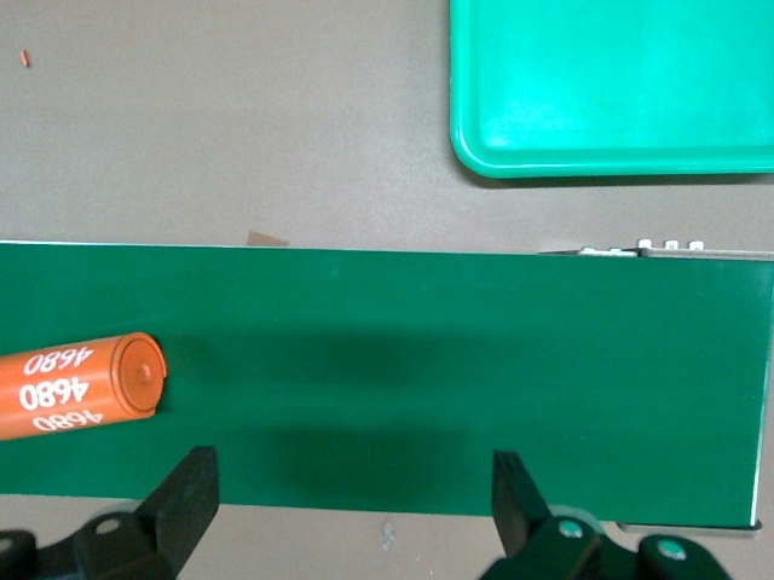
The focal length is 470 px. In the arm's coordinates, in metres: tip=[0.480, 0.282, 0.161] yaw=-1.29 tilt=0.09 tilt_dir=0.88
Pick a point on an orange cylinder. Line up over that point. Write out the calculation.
Orange cylinder: at (103, 381)
Spot straight below the gripper: (377, 391)
Offset right in the picture ≈ -0.126 m
Offset up in the picture ≈ 0.017 m
Picture right, in the arm's axes = (cos(yaw), sin(yaw)) = (cos(-1.29), sin(-1.29)) = (0.277, -0.961)
Picture up, in the arm's axes = (-sin(yaw), cos(yaw)) = (0.961, 0.277)
Move = offset right × picture right + offset up × picture up = -0.126 × (0.277, -0.961) + 0.017 × (0.961, 0.277) = (-0.019, 0.126) m
Goal = tip + move = (0.480, 0.282) + (-0.019, 0.126) = (0.461, 0.408) m
Length of the move = √((-0.019)² + 0.126²) = 0.127 m
Lined up to begin with (within 0.02 m)? 0.127 ≥ 0.02, so no
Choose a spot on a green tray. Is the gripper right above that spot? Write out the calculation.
Green tray: at (351, 380)
Spot straight below the gripper: (377, 391)
Offset right in the picture ≈ -0.015 m
Offset up in the picture ≈ 0.007 m
Picture right, in the arm's axes = (cos(yaw), sin(yaw)) = (cos(-1.29), sin(-1.29)) = (0.277, -0.961)
Picture up, in the arm's axes = (-sin(yaw), cos(yaw)) = (0.961, 0.277)
Move = offset right × picture right + offset up × picture up = -0.015 × (0.277, -0.961) + 0.007 × (0.961, 0.277) = (0.003, 0.016) m
Goal = tip + move = (0.480, 0.282) + (0.003, 0.016) = (0.483, 0.298) m
Length of the move = √(0.003² + 0.016²) = 0.016 m
Lined up (within 0.02 m)? 0.016 < 0.02, so yes
